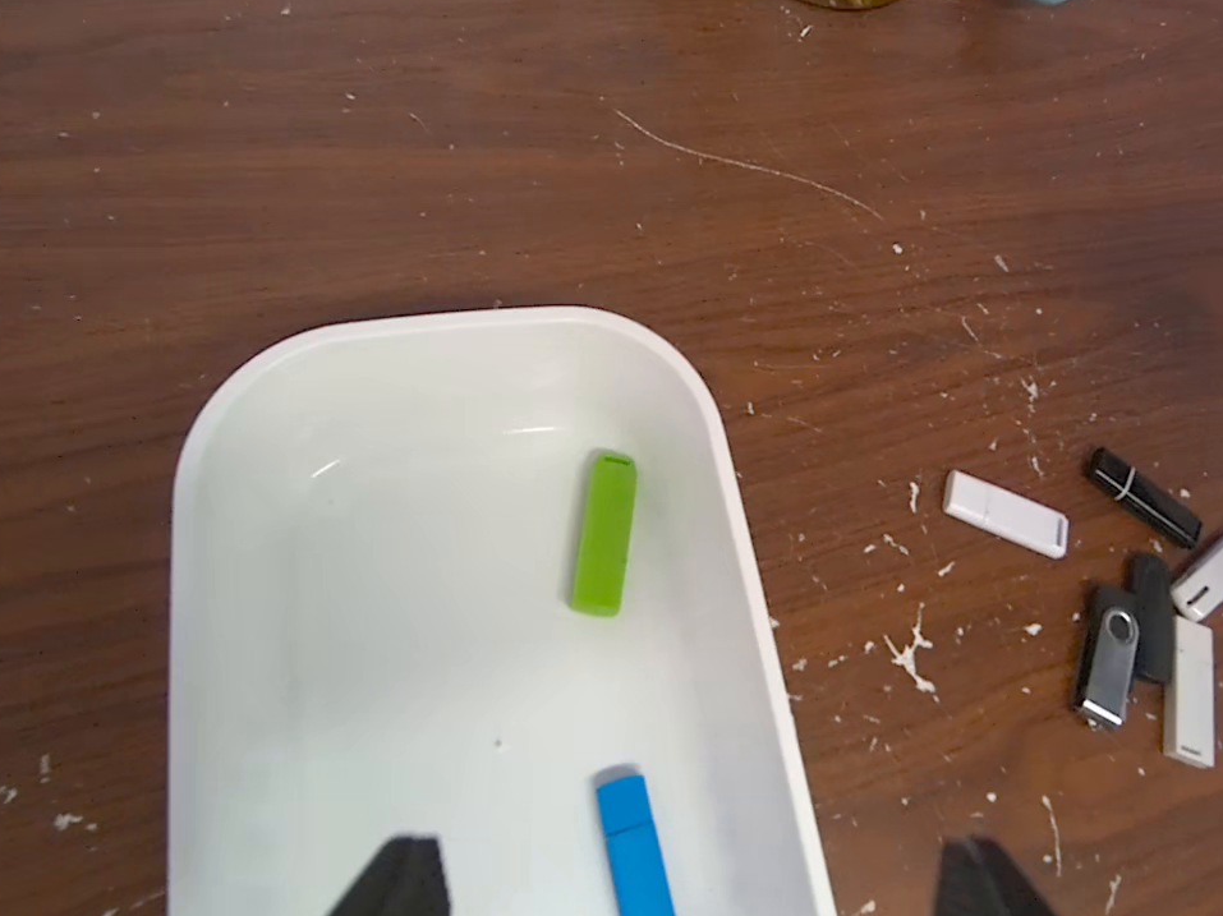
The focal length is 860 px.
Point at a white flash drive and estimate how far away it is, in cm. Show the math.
Position in the image: (1006, 516)
Opposite edges: (946, 490), (1067, 540)
Apparent size = sqrt((1067 - 946)^2 + (540 - 490)^2) = 131 px
Physical size ≈ 6.0 cm
Depth = focal length * physical size / apparent size = 860 * 6.0 / 131 = 39.4 cm
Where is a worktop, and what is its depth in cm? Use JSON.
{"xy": [3, 133], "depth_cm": 33.9}
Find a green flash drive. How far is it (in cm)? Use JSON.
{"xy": [603, 529], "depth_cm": 32.5}
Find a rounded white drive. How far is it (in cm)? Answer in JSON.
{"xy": [1217, 574], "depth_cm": 39.4}
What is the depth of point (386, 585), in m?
0.305
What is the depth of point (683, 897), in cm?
28.9
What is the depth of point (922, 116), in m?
0.472
